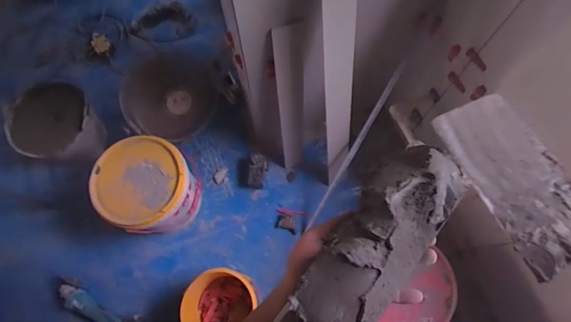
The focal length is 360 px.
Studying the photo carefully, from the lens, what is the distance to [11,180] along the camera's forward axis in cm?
137.0

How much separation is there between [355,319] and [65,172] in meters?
1.429

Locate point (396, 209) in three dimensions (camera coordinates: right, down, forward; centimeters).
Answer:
(11.8, 5.1, 37.7)

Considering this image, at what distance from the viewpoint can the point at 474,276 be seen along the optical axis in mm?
1396

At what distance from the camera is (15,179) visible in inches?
54.00

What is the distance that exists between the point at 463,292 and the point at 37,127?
5.706ft

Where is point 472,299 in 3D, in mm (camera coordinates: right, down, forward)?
(729, 541, 1394)

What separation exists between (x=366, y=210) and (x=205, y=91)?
1131 millimetres

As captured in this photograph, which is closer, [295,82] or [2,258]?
[295,82]

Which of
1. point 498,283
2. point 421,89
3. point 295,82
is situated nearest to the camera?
point 295,82

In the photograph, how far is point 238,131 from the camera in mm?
1616

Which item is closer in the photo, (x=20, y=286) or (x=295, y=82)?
(x=295, y=82)

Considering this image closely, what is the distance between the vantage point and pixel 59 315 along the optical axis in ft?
4.396

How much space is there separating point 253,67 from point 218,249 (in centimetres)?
79.3

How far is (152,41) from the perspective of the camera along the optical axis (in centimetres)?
176.0

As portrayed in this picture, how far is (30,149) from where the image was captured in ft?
4.325

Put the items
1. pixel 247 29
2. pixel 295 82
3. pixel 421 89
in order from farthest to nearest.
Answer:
pixel 421 89 > pixel 295 82 > pixel 247 29

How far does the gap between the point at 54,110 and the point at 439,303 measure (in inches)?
57.99

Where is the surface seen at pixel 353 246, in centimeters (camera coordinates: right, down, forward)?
(7.0, 8.7, 36.8)

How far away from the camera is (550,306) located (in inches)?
51.84

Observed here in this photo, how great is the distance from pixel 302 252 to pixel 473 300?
4.188 feet

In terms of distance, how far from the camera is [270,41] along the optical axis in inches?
36.47

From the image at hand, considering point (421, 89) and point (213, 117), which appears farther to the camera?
point (213, 117)
